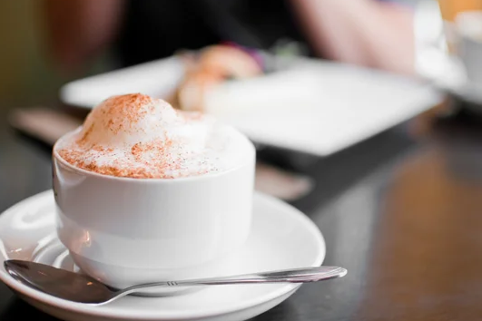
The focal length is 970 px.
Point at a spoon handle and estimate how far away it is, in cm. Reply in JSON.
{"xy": [260, 277], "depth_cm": 41.5}
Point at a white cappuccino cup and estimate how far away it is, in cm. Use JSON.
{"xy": [152, 220], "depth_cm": 40.2}
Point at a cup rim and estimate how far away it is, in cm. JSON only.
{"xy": [150, 179], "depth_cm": 39.6}
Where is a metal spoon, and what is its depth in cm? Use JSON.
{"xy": [107, 295], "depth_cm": 40.5}
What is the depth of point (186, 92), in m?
0.74
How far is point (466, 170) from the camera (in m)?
0.67
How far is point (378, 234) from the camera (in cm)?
54.1
